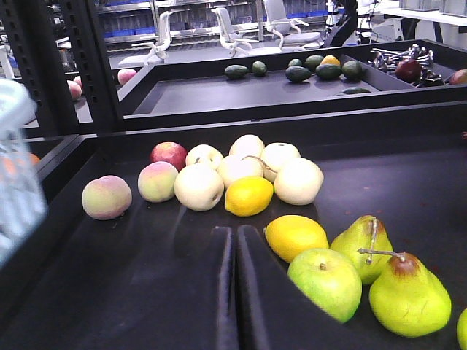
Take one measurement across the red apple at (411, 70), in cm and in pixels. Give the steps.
True size ≈ 7.8 cm
Endpoints: (397, 66), (420, 74)
Size in the image = √((420 − 397)² + (74 − 66)²) = 24 px
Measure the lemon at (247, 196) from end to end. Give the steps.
True size ≈ 7.8 cm
Endpoints: (225, 196), (271, 196)
Size in the image = 271 − 225 = 46 px
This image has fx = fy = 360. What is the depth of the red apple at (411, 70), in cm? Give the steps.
Depth = focal length × true size ÷ size in the image = 360 × 7.8 ÷ 24 = 117.0 cm
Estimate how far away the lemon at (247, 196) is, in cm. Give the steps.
Depth = focal length × true size ÷ size in the image = 360 × 7.8 ÷ 46 = 61.0 cm
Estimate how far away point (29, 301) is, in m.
0.483
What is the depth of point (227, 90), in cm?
137.1
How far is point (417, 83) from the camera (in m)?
1.166
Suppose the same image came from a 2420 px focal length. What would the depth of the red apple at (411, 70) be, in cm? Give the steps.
Depth = focal length × true size ÷ size in the image = 2420 × 7.8 ÷ 24 = 786.5 cm
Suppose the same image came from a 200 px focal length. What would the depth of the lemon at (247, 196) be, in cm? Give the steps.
Depth = focal length × true size ÷ size in the image = 200 × 7.8 ÷ 46 = 33.9 cm
